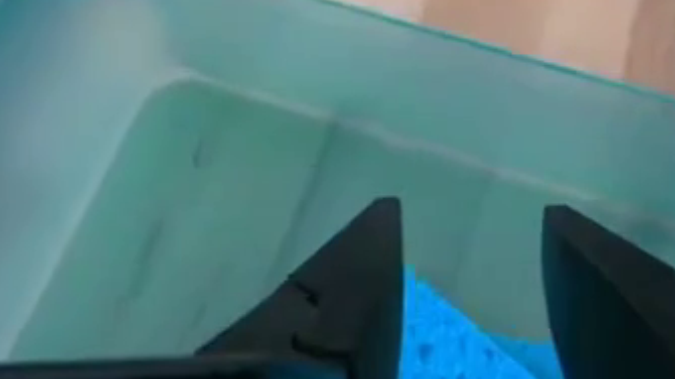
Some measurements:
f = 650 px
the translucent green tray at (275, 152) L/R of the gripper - Left
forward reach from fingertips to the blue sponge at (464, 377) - 5 cm
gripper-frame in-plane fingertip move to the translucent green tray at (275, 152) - Left: 6 cm / down: 3 cm
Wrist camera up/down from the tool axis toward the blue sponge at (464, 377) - Down
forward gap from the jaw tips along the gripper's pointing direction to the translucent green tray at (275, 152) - 10 cm
